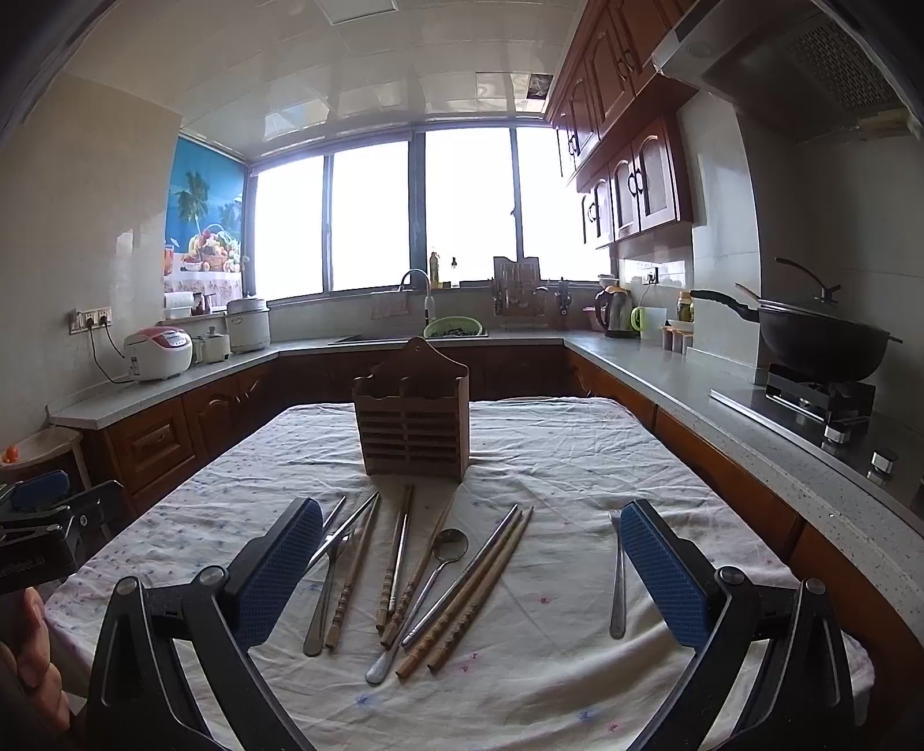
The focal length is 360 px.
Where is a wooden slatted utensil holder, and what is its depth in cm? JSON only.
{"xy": [412, 405], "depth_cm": 44.8}
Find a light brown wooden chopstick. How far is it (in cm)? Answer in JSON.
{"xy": [483, 593], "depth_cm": 26.7}
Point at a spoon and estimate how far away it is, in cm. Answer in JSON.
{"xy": [450, 543], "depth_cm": 32.1}
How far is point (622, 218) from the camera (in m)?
1.353
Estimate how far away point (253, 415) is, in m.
1.427
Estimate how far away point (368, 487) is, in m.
0.446
